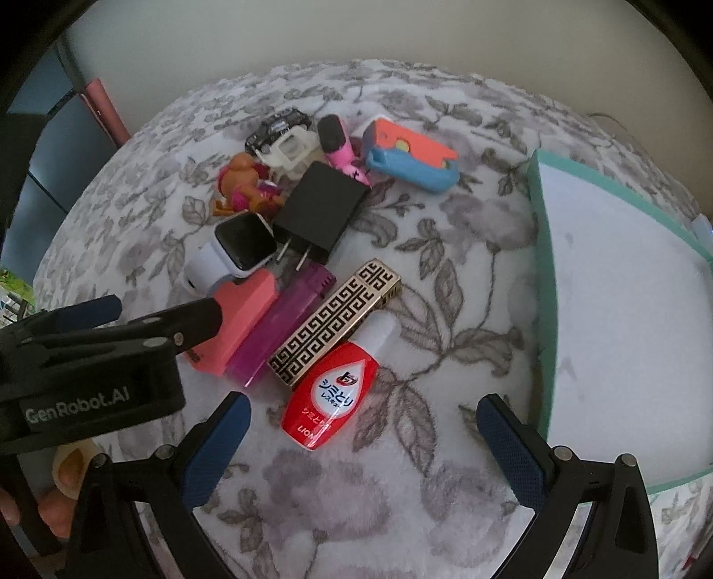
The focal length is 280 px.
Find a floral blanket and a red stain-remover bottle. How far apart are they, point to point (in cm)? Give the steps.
Floral blanket: pixel (407, 495), depth ≈ 11.1 cm
Red stain-remover bottle: pixel (335, 386), depth ≈ 11.7 cm
Offset across the image ≈ 6.5 cm
Depth offset = 11.7 − 11.1 = 0.6 cm
Distance = √(offset across the image² + depth offset²) = √(6.5² + 0.6²) = 6.5 cm
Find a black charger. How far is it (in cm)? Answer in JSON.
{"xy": [310, 224], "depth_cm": 14.3}
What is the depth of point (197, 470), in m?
0.061
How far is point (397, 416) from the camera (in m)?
0.128
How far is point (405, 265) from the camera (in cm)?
15.9
